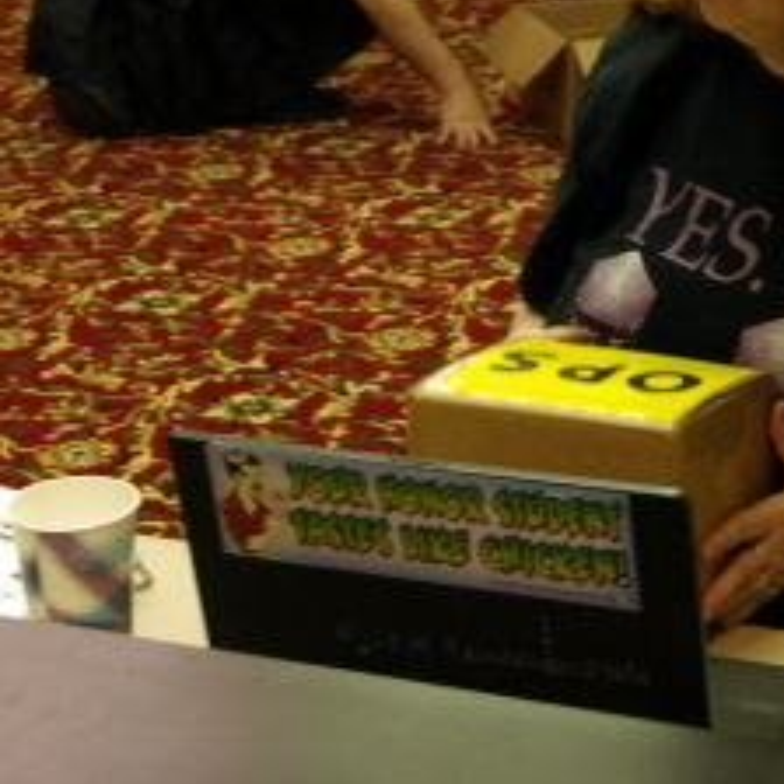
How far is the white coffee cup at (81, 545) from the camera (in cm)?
160.5
